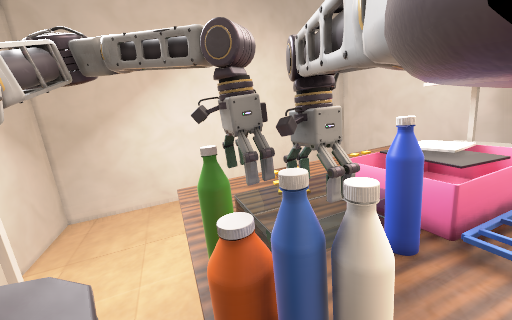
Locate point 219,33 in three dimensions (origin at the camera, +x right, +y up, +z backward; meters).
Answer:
(-0.056, 0.193, -0.345)

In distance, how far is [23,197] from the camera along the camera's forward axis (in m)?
1.99

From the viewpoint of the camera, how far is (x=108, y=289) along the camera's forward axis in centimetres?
155.5

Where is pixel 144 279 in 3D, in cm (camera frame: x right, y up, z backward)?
(-79.8, -85.6, -161.7)

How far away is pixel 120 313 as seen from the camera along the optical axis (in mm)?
1346

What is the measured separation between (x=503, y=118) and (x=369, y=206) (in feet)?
9.69

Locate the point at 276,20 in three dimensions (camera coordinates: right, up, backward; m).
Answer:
(0.295, 2.006, -3.247)

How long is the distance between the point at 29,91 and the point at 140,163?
270.7 centimetres

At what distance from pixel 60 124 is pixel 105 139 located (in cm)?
44.5

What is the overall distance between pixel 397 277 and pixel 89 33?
3.34 metres

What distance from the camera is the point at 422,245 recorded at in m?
0.52

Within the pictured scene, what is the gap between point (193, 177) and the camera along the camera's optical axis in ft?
10.35

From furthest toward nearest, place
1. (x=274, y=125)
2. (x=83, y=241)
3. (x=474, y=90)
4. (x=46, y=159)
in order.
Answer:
(x=274, y=125), (x=46, y=159), (x=83, y=241), (x=474, y=90)

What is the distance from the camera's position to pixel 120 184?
282.4 cm

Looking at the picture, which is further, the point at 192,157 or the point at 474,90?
the point at 192,157

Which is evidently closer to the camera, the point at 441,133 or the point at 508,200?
the point at 508,200

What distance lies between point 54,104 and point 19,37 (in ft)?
2.24

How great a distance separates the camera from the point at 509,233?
1.750ft

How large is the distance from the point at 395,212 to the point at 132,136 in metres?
2.97

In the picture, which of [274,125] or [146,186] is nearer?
[146,186]

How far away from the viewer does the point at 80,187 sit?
2.67 meters

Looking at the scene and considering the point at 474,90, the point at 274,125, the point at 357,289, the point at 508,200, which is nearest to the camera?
the point at 357,289

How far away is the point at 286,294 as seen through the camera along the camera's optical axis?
264mm
